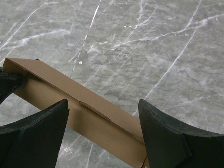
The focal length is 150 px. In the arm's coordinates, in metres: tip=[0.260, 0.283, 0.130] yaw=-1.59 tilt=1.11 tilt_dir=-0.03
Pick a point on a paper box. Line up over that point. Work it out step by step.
Paper box: at (56, 86)
Where the gripper would land: (104, 111)
Offset right in the image ≈ -0.050 m
Offset up in the image ≈ 0.019 m
Image right, in the arm's axes = (cos(yaw), sin(yaw)) = (cos(-1.59), sin(-1.59)) = (-0.019, -1.000)
Image up, in the arm's axes = (-sin(yaw), cos(yaw)) = (1.000, -0.019)
Move = offset right · image right + offset up · image up = -0.050 · (-0.019, -1.000) + 0.019 · (1.000, -0.019) = (0.020, 0.050) m
Target = tip + move = (0.260, 0.283) + (0.020, 0.050) = (0.280, 0.333) m
Length of the move = √(0.020² + 0.050²) = 0.054 m
Lined up already (within 0.02 m)? 0.054 ≥ 0.02, so no
